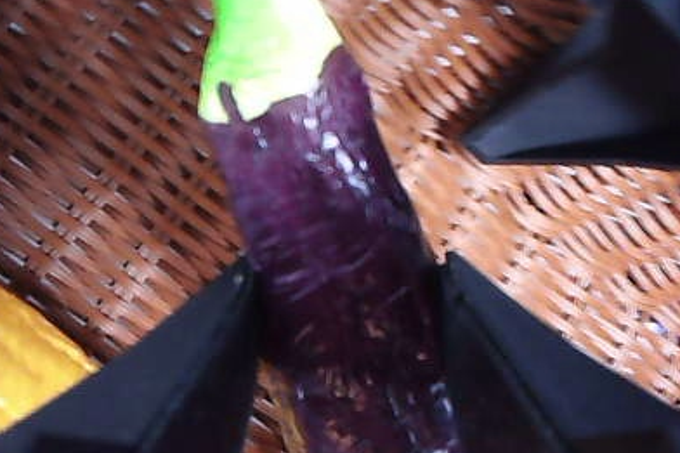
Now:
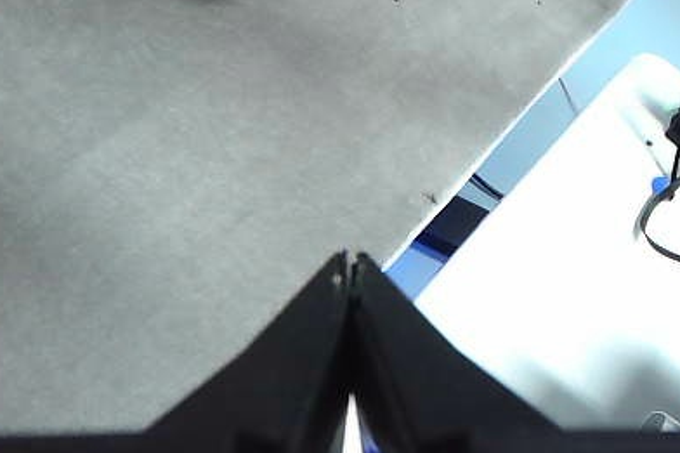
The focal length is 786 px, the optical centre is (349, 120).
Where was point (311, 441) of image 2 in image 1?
on the gripper
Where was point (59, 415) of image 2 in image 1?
out of view
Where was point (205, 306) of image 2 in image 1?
out of view
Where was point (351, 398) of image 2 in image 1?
on the gripper
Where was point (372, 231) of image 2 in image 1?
out of view
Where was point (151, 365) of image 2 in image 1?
out of view
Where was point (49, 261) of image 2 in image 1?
out of view
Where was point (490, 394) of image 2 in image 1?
on the gripper
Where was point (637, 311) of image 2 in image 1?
out of view
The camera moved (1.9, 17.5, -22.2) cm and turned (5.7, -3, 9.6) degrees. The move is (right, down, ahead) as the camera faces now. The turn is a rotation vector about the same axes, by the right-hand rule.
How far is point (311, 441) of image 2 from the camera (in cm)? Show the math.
Match in image 1: it moves with the camera, so can't triangulate
Depth by eye ≈ 9.2 cm
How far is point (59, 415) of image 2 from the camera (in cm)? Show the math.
Match in image 1: out of view, so can't triangulate
Depth by eye ≈ 41.0 cm
